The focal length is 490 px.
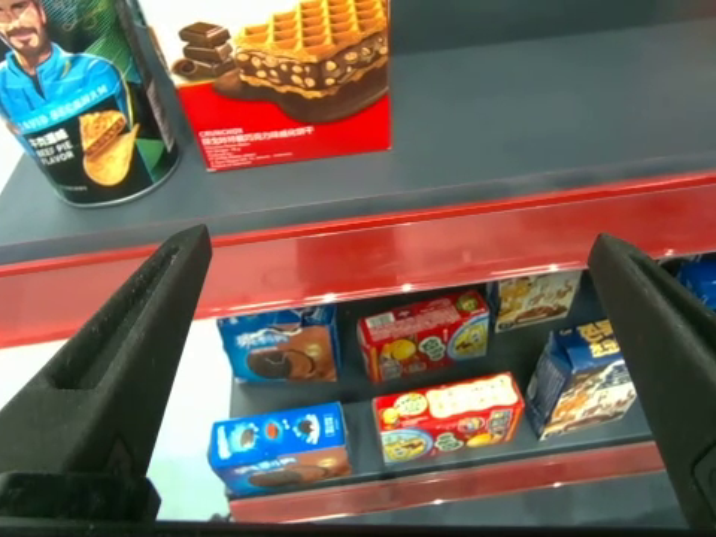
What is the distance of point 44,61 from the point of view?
19.6 cm

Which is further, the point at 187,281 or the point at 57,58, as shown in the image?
the point at 57,58

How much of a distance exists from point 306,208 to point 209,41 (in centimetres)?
8.0

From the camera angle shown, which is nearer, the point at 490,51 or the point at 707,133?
the point at 707,133

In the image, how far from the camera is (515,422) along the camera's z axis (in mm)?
515

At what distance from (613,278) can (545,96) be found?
0.619 feet

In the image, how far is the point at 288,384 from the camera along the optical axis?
61.0cm

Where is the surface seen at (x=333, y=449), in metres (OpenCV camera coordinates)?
(-0.024, 0.177, 0.474)

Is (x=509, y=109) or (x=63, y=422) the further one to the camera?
(x=509, y=109)

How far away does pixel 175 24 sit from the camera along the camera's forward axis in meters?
0.198

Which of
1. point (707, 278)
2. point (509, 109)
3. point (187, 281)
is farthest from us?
point (707, 278)

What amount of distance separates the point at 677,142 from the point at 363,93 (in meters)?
0.153

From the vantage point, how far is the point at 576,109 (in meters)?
0.259

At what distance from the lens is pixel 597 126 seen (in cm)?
24.8

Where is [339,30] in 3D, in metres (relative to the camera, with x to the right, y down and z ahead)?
(-0.008, -0.100, 0.205)

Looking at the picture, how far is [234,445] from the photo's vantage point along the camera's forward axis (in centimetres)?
48.0

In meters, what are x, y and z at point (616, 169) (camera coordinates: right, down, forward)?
(0.121, -0.046, 0.227)

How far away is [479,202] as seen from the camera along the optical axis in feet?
0.748

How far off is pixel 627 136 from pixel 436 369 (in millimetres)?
412

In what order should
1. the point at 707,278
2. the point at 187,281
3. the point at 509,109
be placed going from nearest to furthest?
the point at 187,281 → the point at 509,109 → the point at 707,278

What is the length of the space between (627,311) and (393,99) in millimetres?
208

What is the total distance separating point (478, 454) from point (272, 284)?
15.67 inches

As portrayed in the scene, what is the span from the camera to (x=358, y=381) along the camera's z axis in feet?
1.983
